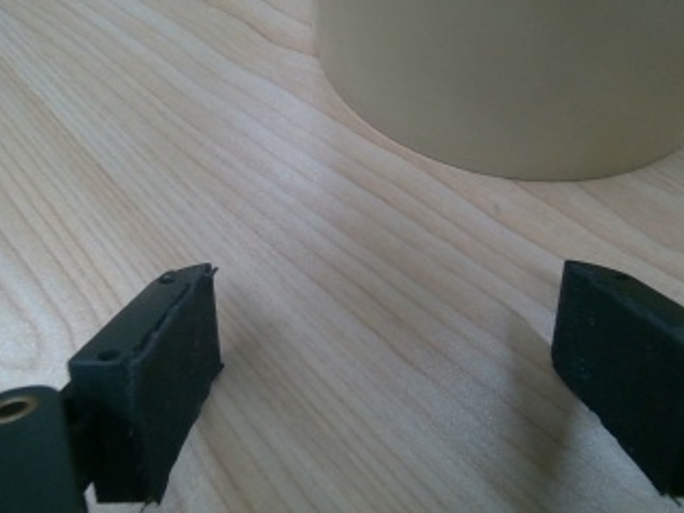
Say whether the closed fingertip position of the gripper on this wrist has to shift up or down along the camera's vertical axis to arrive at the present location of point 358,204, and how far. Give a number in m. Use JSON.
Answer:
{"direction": "up", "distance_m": 0.022}

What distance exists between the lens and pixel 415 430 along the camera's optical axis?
3.72 inches

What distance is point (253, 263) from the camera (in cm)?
11.4

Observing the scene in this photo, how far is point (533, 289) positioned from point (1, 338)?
0.124m

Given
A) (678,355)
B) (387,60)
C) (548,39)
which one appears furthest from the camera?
(387,60)

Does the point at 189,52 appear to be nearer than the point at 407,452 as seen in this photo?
No

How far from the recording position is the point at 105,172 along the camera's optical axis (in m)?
0.129

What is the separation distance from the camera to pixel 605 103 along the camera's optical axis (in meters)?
0.102

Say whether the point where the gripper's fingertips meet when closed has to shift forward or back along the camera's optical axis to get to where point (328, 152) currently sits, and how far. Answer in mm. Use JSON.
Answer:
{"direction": "forward", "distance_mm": 20}

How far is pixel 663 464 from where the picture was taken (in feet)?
0.209

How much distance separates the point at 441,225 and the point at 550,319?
0.034 metres

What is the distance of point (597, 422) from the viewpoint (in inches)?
3.75

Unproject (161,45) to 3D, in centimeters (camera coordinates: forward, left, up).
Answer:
(15.6, 6.1, 7.1)

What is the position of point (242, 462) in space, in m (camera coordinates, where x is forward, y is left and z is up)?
(0.092, 0.020, -0.041)

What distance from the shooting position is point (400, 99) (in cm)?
12.1

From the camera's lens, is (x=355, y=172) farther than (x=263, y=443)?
Yes

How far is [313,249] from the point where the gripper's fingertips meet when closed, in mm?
20

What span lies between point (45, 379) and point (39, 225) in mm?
42

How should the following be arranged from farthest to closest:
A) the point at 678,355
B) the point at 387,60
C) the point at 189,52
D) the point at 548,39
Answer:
the point at 189,52 → the point at 387,60 → the point at 548,39 → the point at 678,355

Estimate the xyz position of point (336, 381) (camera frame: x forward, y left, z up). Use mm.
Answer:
(100, 1, -27)

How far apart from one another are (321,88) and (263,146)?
1.13 inches

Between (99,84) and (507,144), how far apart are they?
12.5 centimetres

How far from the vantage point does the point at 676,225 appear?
0.119 metres

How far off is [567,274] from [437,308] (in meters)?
0.031

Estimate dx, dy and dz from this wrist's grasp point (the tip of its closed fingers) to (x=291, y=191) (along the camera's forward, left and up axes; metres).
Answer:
(0.013, 0.023, 0.026)

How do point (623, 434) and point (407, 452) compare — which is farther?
point (407, 452)

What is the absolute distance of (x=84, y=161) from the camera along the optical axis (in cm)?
13.1
